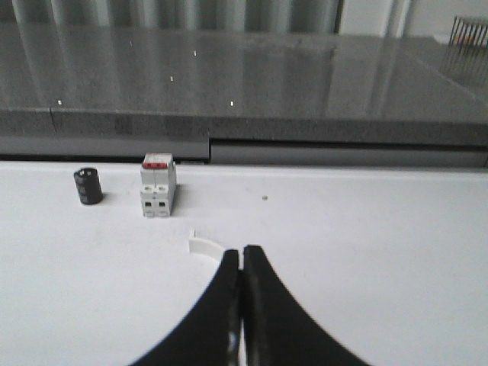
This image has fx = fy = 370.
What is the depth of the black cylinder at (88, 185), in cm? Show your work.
Real span ~ 5.0 cm
Endpoints: (84, 167), (92, 203)
Span in the image = sqrt((92 - 84)**2 + (203 - 167)**2) = 37 px
Depth = focal length * real span / span in the image = 370 * 5.0 / 37 = 50.0 cm
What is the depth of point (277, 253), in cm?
45.3
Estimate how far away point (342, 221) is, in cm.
50.7
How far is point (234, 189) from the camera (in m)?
0.56
